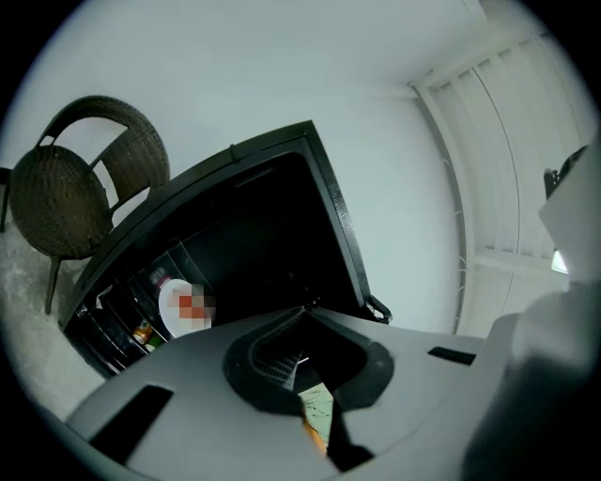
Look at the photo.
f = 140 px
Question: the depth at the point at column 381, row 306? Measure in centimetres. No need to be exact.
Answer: around 24 cm

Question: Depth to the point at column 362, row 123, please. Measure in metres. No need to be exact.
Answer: around 0.50 m

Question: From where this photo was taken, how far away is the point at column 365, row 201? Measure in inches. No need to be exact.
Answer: around 22 in

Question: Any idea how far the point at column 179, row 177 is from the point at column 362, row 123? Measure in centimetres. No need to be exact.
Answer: around 71 cm

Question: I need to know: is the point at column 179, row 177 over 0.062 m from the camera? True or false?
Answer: true

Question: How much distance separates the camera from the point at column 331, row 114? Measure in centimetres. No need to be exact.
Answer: around 47 cm

